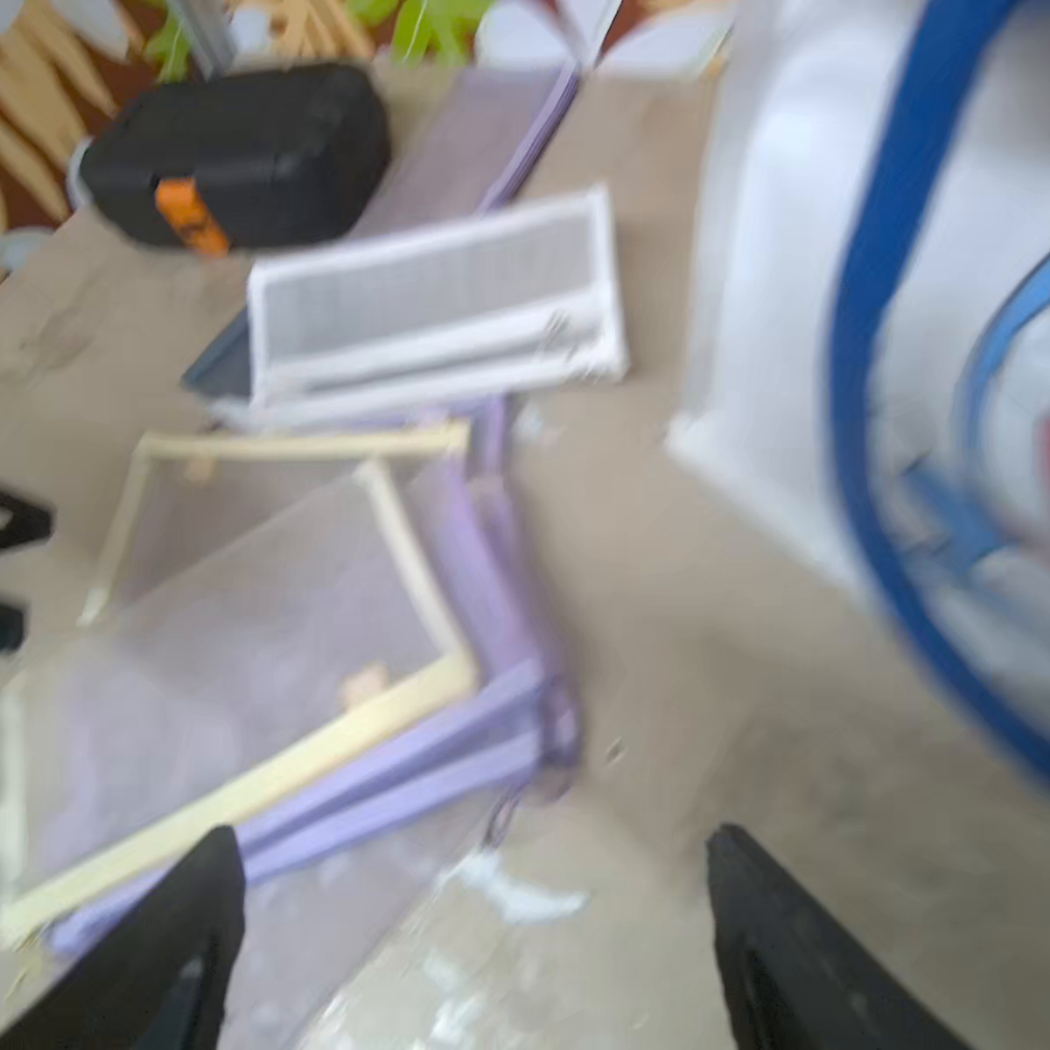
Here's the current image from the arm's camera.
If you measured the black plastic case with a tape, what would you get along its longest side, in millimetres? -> 247 millimetres
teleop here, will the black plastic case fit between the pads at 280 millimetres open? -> yep
